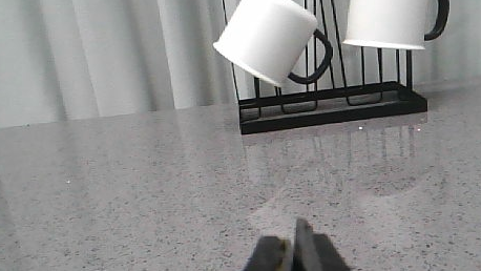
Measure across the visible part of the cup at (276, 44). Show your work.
Real size ≈ 8.7 cm
Opposite edges: (257, 77), (300, 6)
Size in pixels = √((300 - 257)² + (77 - 6)²) = 83 px
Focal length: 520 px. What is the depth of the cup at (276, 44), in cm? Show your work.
Depth = focal length × real size / size in pixels = 520 × 8.7 / 83 = 54.5 cm
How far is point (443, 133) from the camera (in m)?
0.542
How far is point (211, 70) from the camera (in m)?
0.784
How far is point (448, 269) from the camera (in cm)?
30.5
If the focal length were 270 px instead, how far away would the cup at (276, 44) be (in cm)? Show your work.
Depth = focal length × real size / size in pixels = 270 × 8.7 / 83 = 28.3 cm
